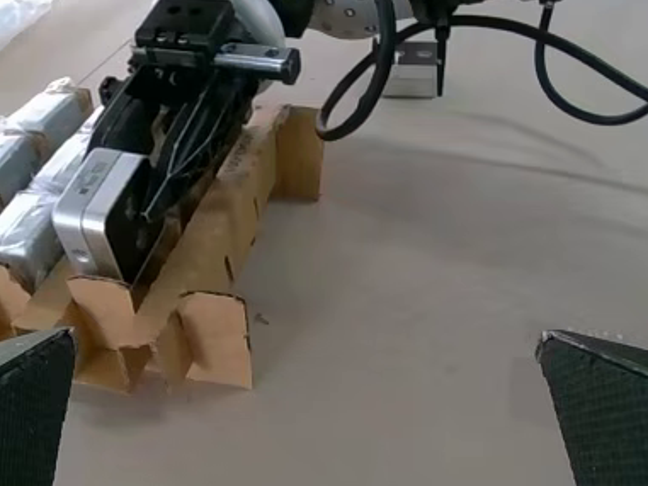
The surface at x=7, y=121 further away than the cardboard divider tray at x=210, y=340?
Yes.
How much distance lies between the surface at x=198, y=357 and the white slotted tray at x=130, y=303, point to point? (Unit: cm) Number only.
Not in frame.
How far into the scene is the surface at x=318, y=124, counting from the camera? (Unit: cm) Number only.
33.0
